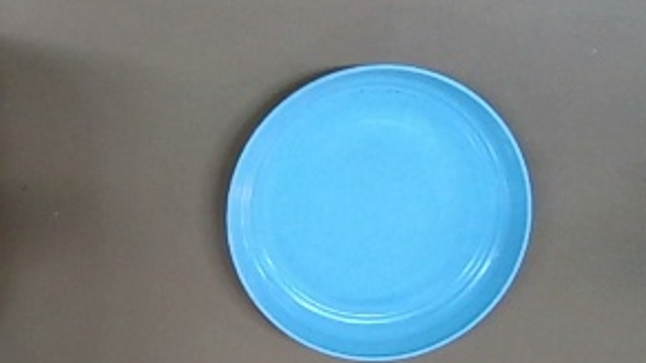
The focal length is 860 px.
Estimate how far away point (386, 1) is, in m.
0.556
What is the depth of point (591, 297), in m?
0.589
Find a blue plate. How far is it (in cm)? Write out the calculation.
Pixel: (381, 187)
Endpoints: (228, 212), (532, 212)
Apparent size = 532 - 228 = 304 px
True size ~ 19.8 cm
Distance from the camera = focal length * true size / apparent size = 860 * 19.8 / 304 = 56.0 cm
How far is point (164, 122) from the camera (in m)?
0.564
